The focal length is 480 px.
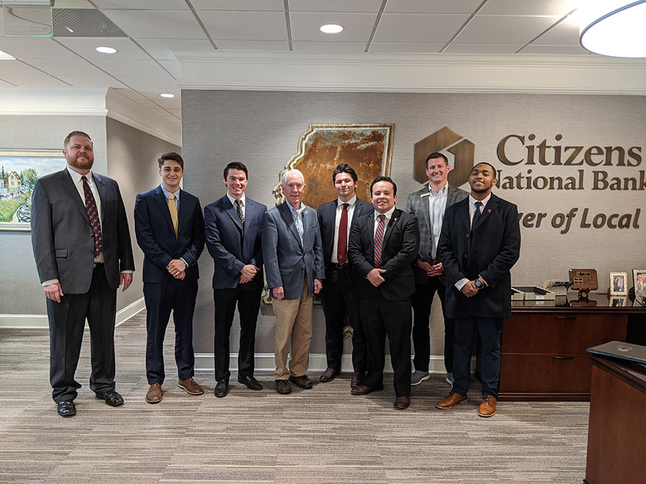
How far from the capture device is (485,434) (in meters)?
2.99

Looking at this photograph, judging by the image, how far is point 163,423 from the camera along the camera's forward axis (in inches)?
122

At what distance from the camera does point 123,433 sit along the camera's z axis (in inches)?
117

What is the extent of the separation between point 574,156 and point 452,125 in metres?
1.08

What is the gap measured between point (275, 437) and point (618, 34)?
2.88m

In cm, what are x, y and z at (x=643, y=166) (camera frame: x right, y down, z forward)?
(272, -64, 407)

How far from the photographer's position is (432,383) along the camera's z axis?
3881 mm

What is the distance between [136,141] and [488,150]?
4.41m

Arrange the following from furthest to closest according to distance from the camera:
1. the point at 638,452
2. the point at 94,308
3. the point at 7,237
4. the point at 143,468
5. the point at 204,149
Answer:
the point at 7,237 > the point at 204,149 > the point at 94,308 > the point at 143,468 > the point at 638,452

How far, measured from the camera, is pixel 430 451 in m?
2.78

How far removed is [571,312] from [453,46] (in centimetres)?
217

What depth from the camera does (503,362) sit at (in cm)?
349

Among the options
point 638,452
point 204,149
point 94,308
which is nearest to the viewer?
point 638,452

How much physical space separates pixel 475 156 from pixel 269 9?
81.4 inches

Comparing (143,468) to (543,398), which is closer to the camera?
(143,468)

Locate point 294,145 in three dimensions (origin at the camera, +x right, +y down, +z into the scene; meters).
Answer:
(-0.24, -0.81, 4.03)

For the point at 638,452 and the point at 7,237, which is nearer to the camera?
the point at 638,452

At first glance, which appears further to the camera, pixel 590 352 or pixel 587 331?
pixel 587 331

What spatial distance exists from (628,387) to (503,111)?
268 centimetres

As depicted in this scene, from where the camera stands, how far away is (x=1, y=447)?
280 centimetres

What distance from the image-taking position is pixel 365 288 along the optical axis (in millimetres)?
3377

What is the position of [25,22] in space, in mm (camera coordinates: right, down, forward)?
(-1464, -1081, 2361)

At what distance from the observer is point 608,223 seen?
4.10 m
